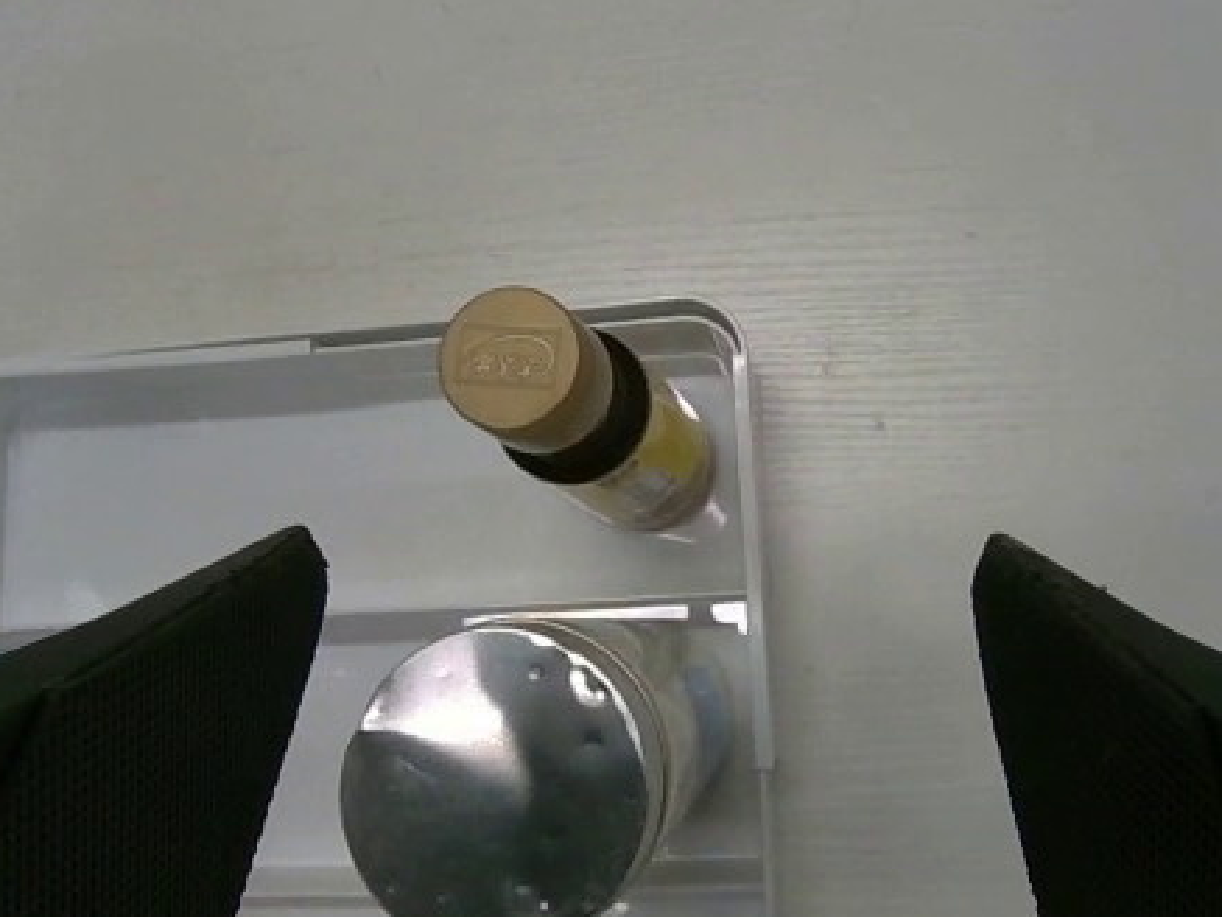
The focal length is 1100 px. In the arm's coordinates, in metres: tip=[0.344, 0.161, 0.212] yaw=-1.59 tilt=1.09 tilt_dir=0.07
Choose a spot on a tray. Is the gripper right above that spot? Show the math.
Tray: pixel (40, 462)
Where the gripper would land: (763, 612)
Error right in the image ≈ -0.256 m
Error up in the image ≈ 0.051 m
Image right, in the arm's axes = (cos(yaw), sin(yaw)) = (cos(-1.59), sin(-1.59)) = (-0.019, -1.000)
Image up, in the arm's axes = (-sin(yaw), cos(yaw)) = (1.000, -0.019)
Move = error right × image right + error up × image up = -0.256 × (-0.019, -1.000) + 0.051 × (1.000, -0.019) = (0.056, 0.255) m
Target = tip + move = (0.344, 0.161) + (0.056, 0.255) = (0.400, 0.416) m
Distance to move = √(0.056² + 0.255²) = 0.261 m
Lined up (within 0.02 m)? 0.261 ≥ 0.02, so no
